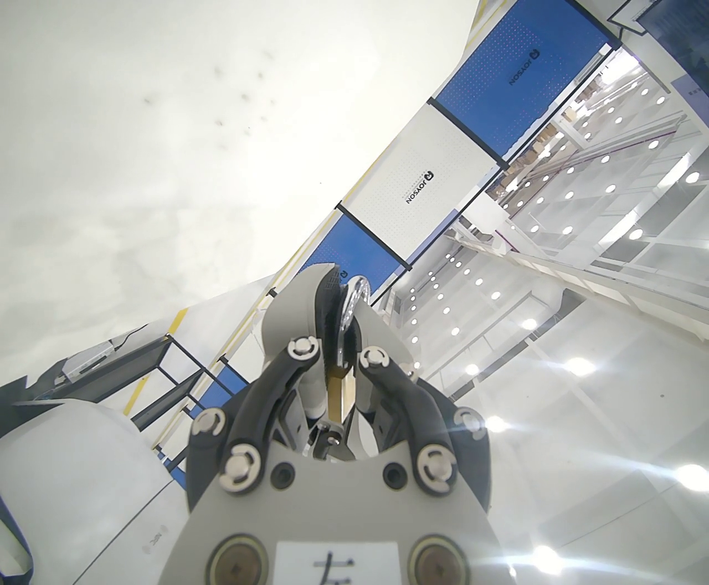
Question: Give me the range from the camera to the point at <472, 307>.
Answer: 10.07 m.

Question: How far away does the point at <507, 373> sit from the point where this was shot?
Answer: 7.85 m.

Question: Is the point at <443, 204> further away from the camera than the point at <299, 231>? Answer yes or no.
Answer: Yes.

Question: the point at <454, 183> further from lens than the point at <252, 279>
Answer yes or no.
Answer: Yes.

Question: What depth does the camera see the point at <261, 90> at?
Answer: 0.18 m.

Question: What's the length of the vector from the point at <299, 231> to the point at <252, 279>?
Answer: 0.14 m.

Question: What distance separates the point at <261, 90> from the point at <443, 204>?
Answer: 2.89 m.

